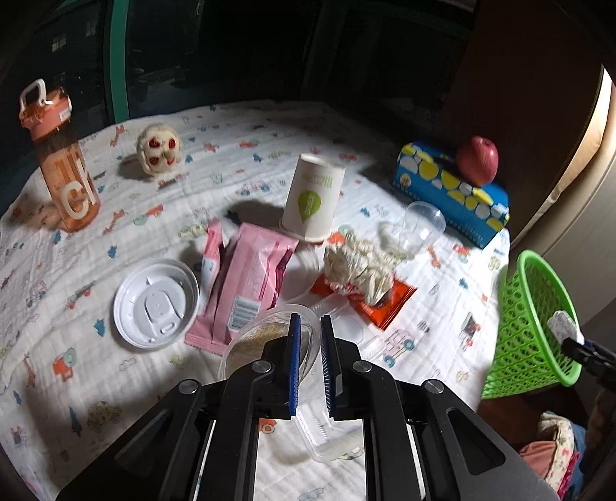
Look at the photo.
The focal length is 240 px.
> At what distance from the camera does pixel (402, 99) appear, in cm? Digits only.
53.5
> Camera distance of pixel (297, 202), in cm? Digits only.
24.6
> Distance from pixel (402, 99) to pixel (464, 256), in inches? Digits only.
20.3
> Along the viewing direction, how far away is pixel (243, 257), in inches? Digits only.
8.0
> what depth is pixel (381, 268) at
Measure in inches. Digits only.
8.4
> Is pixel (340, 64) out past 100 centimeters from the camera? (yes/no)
no
